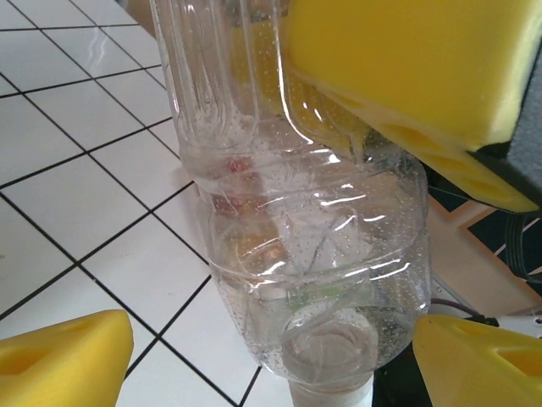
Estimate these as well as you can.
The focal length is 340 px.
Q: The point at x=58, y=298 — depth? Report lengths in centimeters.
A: The camera is 27.9cm from the point at x=58, y=298.
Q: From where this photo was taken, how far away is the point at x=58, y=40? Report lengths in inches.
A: The camera is 18.2in from the point at x=58, y=40.
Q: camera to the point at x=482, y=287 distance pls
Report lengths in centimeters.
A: Roughly 65.1cm.
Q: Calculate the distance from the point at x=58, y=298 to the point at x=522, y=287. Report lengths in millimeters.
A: 730mm or so.
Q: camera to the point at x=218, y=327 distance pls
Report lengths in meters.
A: That's 0.345m.
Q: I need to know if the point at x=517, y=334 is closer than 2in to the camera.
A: no
